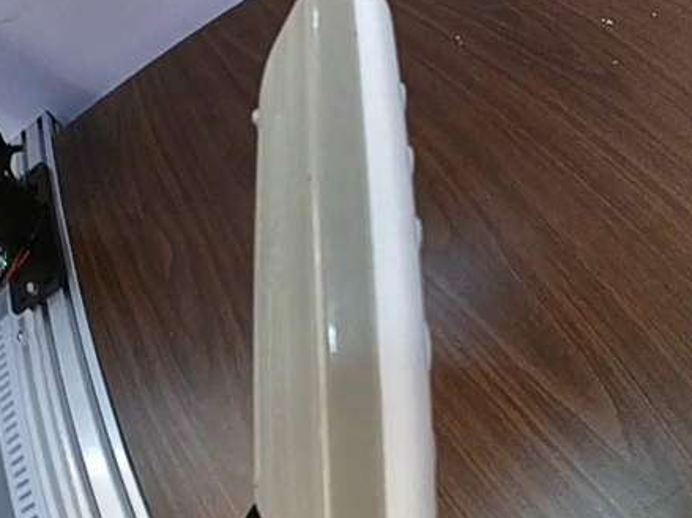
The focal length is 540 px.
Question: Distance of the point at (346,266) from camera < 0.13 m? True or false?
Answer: True

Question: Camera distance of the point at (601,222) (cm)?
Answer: 32.6 cm

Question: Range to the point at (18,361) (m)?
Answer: 0.418 m

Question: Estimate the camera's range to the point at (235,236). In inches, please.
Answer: 16.3 in

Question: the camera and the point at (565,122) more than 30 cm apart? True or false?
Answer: True

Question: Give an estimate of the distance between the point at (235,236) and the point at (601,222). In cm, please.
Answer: 27.0 cm

